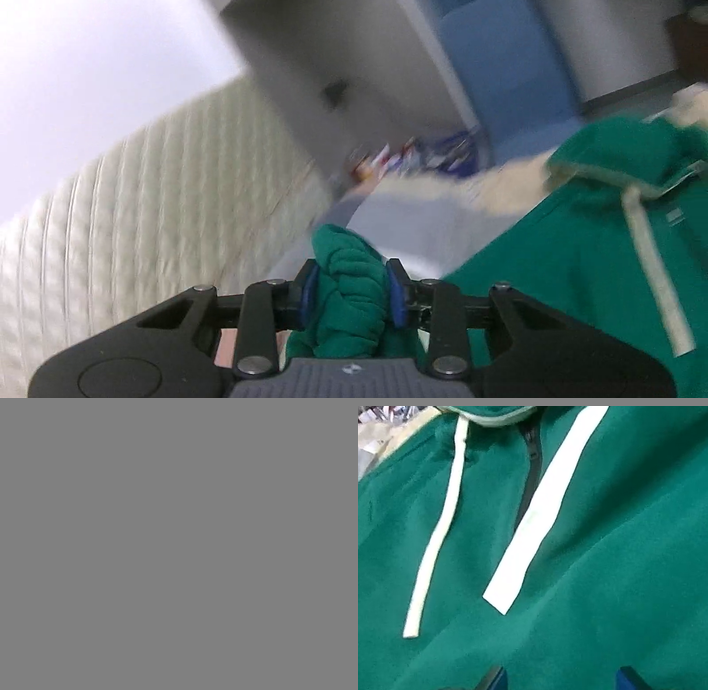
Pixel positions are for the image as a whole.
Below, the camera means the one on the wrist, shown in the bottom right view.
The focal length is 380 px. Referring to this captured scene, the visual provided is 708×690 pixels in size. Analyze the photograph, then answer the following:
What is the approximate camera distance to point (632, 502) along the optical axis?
0.23m

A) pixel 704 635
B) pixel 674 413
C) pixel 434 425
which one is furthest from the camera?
pixel 434 425

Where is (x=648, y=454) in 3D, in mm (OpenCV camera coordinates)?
(68, -57, 219)

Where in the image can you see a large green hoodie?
(684, 512)

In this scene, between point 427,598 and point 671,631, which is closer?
point 671,631

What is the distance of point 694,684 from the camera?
0.14 meters

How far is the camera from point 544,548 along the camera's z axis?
0.26 metres

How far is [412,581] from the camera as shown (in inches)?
12.54

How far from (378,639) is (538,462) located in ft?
0.72

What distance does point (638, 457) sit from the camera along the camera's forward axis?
22.1 centimetres

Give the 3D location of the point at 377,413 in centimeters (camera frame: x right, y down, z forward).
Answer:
(-53.8, -47.4, 120.5)

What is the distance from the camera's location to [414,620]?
28.3 centimetres

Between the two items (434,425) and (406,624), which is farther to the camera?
(434,425)

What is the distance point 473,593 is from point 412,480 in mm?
215

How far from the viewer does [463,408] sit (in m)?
0.39

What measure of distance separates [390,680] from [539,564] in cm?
13.9

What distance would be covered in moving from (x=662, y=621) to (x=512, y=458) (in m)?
0.27

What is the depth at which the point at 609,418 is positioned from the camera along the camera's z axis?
0.22 meters
